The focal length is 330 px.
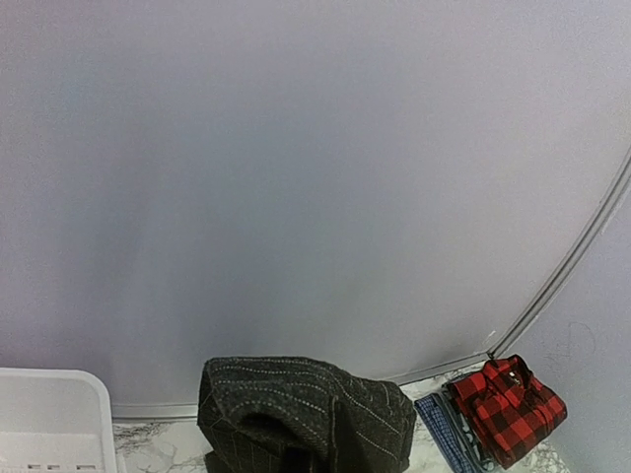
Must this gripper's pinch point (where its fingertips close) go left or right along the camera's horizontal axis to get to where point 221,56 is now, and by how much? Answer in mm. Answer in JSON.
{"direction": "left", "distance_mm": 75}

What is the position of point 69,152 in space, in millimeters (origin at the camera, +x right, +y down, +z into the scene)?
(-203, -73, 208)

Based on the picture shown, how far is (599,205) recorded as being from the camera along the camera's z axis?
0.578m

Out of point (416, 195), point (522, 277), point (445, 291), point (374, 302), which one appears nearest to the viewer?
point (416, 195)

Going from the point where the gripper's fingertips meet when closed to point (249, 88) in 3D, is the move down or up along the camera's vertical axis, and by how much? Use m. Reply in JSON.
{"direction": "up", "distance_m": 0.173}

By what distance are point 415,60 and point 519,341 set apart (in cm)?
83.2

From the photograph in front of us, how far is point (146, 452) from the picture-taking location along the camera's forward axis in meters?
0.379

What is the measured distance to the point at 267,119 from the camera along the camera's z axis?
25.7 cm

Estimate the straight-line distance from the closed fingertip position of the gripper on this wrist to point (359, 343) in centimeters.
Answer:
44.5

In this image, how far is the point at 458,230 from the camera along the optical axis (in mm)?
431

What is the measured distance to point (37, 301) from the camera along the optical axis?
272 millimetres

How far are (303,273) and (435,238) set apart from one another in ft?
0.596

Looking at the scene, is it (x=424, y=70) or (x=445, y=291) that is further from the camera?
(x=445, y=291)

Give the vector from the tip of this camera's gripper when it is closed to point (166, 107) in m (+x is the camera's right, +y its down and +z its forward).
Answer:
(-0.120, -0.156, 0.128)

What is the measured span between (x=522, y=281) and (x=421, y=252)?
36.5 cm

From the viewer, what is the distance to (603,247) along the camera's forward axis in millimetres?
588

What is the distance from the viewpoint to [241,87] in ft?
0.763

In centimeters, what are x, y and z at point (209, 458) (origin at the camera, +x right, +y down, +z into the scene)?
(-16.4, 31.5, 39.8)

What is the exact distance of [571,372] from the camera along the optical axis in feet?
2.061

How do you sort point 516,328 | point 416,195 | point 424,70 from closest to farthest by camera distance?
point 424,70, point 416,195, point 516,328

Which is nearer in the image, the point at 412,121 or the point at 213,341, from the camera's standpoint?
the point at 412,121

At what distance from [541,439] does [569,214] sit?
44.7 cm

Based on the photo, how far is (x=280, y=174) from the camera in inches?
11.52

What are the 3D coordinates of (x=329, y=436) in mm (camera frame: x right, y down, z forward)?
(2, 47, 71)

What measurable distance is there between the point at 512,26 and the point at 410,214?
25.0 cm

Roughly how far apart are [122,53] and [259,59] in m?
0.104
